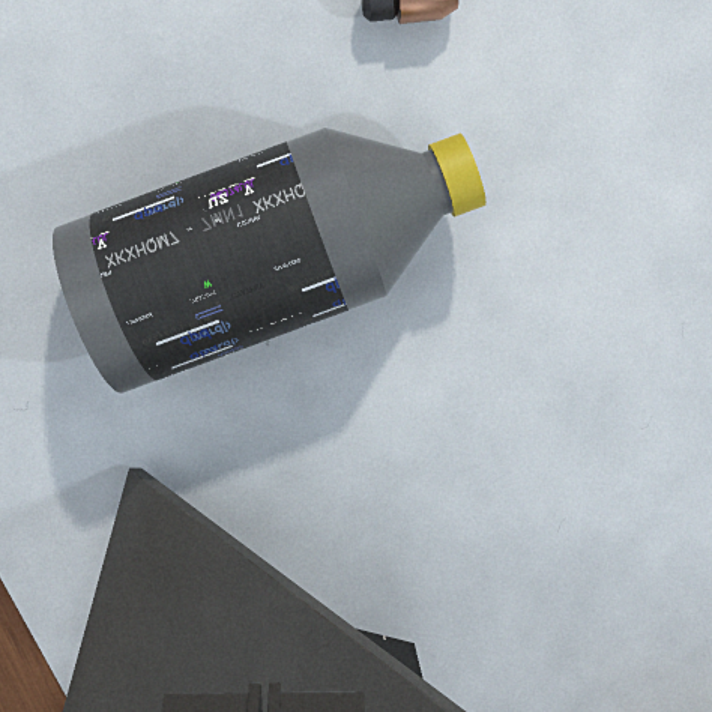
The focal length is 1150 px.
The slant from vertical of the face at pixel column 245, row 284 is 79 degrees.
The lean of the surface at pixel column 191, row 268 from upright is 81 degrees.
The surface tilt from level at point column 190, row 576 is 50 degrees.
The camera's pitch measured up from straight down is 14 degrees.
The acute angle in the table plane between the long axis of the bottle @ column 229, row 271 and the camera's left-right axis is 20 degrees.
